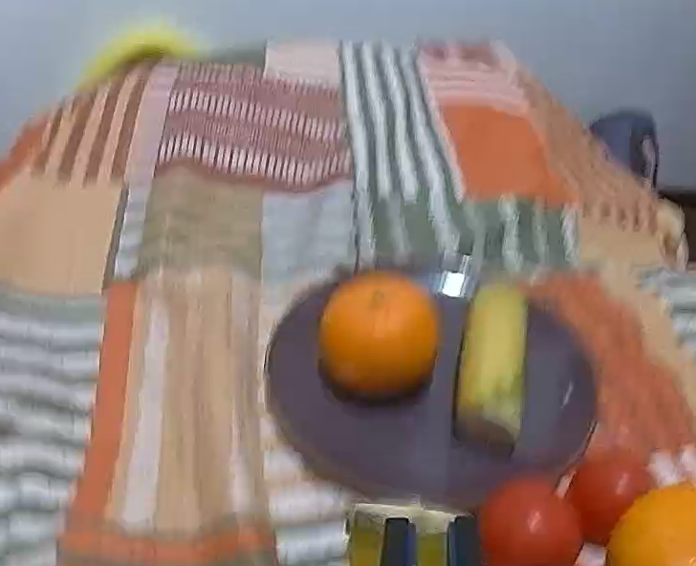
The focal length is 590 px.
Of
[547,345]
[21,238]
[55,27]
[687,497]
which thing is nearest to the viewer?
[687,497]

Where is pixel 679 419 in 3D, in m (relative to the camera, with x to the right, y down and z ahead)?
(0.205, 0.080, 0.316)

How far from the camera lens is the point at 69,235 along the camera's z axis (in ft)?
1.35

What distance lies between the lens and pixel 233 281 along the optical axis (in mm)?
385

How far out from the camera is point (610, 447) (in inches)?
11.62

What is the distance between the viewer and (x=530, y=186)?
1.769 feet

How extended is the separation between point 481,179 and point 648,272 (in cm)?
17.7

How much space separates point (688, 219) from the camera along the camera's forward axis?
189.5 cm

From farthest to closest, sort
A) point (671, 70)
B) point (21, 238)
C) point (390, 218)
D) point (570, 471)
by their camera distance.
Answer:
1. point (671, 70)
2. point (390, 218)
3. point (21, 238)
4. point (570, 471)

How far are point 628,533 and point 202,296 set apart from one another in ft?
0.93

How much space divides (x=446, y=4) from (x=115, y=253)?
119.0cm

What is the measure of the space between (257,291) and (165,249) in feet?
0.24

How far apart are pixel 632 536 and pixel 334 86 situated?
0.55 metres

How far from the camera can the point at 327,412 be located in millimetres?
311

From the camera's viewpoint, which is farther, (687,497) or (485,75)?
(485,75)

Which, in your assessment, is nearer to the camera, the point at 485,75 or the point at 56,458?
the point at 56,458

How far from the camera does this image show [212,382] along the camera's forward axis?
313 millimetres

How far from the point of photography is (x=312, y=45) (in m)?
0.67

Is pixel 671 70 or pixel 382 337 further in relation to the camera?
pixel 671 70

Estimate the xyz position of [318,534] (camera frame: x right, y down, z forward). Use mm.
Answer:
(-16, 115, 255)

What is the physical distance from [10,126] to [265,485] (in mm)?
1275

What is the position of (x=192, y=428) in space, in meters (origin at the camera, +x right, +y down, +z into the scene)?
(-0.084, 0.075, 0.300)

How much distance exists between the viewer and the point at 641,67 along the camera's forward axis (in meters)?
1.55
